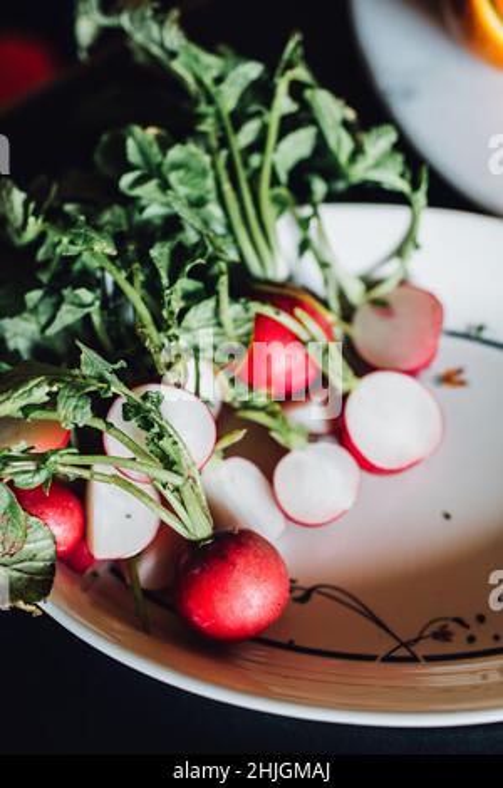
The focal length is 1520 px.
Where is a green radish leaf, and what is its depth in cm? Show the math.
Pixel: (332, 123)
Opposite edges: (317, 88), (347, 163)
Span in the image = sqrt((347 - 317)^2 + (163 - 88)^2) = 81 px
Real span ≈ 2.5 cm
Distance = focal length * real span / span in the image = 1520 * 2.5 / 81 = 46.9 cm
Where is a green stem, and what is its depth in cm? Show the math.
Pixel: (269, 160)
Opposite edges: (270, 245), (284, 74)
Span in the image = sqrt((284 - 270)^2 + (245 - 74)^2) = 172 px
Real span ≈ 5.2 cm
Distance = focal length * real span / span in the image = 1520 * 5.2 / 172 = 46.0 cm
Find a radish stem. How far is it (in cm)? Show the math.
Pixel: (138, 596)
Opposite edges: (129, 559), (146, 632)
Span in the image = sqrt((146 - 129)^2 + (632 - 559)^2) = 75 px
Real span ≈ 2.1 cm
Distance = focal length * real span / span in the image = 1520 * 2.1 / 75 = 42.6 cm
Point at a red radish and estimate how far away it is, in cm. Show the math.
Pixel: (232, 585)
Opposite edges: (180, 612), (284, 562)
Span in the image = sqrt((284 - 180)^2 + (612 - 562)^2) = 115 px
Real span ≈ 3.2 cm
Distance = focal length * real span / span in the image = 1520 * 3.2 / 115 = 42.3 cm
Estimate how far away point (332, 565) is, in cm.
44.6
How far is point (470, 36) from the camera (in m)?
0.478
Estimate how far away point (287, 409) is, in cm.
46.8
